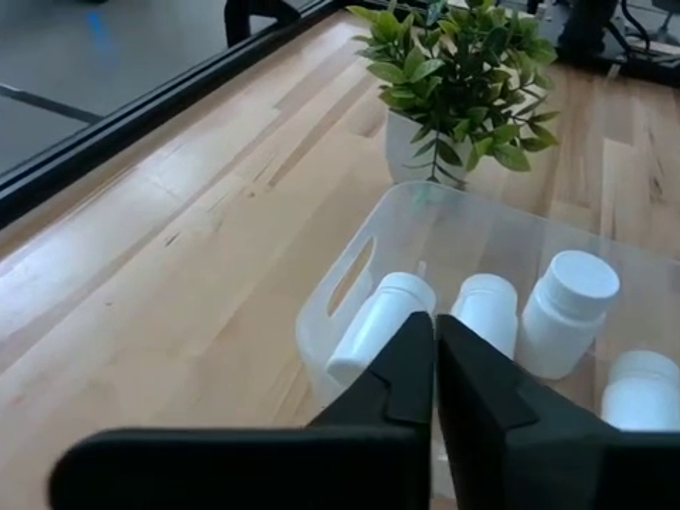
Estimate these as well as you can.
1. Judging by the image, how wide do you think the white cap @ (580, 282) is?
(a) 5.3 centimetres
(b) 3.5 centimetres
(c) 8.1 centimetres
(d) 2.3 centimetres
b
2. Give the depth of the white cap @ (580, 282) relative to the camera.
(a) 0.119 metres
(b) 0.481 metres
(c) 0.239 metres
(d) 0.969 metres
c
